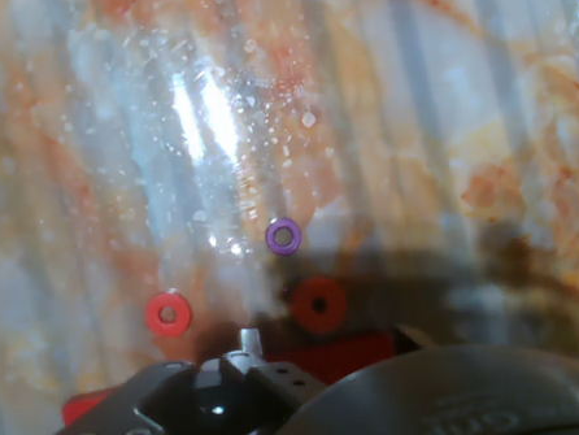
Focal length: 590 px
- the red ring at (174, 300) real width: 1.0 inches
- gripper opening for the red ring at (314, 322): 1.2 inches
